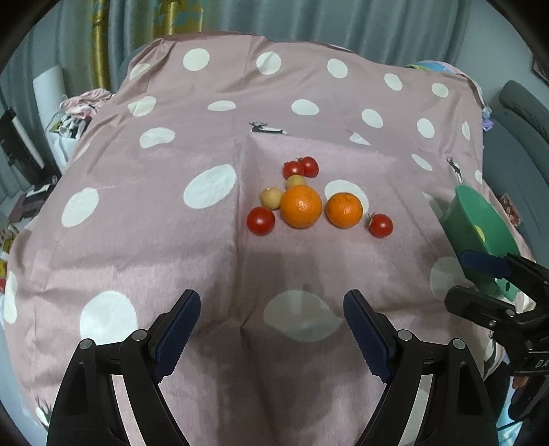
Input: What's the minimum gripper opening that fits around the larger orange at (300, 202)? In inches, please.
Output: 1.7 inches
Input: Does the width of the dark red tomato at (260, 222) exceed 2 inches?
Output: no
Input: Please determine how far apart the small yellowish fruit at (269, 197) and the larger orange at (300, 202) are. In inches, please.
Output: 1.6 inches
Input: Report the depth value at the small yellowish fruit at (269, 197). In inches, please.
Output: 9.2 inches
